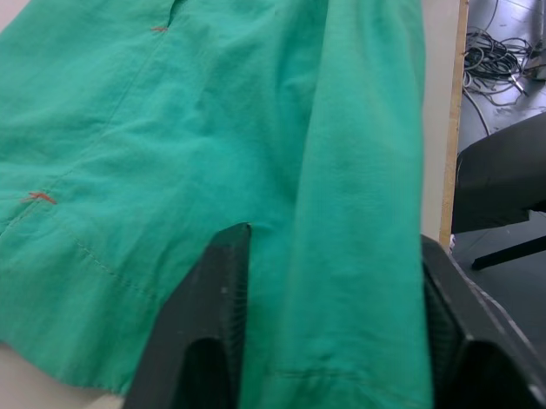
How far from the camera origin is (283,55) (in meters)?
0.129

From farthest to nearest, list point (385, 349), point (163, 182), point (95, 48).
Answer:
point (95, 48), point (163, 182), point (385, 349)

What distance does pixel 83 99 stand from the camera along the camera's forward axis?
0.430 ft

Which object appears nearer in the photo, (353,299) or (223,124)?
(353,299)

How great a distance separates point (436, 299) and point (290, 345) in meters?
0.029

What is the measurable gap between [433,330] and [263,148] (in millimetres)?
76

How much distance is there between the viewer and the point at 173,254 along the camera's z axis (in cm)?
9.5

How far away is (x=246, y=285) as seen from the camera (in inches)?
2.90

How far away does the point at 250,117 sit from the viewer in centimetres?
12.1

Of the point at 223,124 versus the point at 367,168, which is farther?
the point at 223,124

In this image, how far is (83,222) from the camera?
97 mm

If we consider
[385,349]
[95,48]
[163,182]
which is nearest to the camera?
[385,349]

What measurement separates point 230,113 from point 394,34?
6.1 cm

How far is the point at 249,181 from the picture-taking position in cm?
11.1

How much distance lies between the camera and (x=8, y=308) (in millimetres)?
88

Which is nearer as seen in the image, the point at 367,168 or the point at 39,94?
the point at 367,168

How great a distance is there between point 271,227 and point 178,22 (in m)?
0.110

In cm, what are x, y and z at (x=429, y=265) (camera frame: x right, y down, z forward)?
(3.1, 1.2, 6.7)

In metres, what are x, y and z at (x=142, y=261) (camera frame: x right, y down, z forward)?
(-0.035, 0.016, 0.093)

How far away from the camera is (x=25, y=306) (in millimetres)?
88

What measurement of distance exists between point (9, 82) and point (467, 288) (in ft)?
0.585

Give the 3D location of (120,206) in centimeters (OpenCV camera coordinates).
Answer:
(-4.5, 0.1, 10.1)

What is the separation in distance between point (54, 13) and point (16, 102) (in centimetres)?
5.4
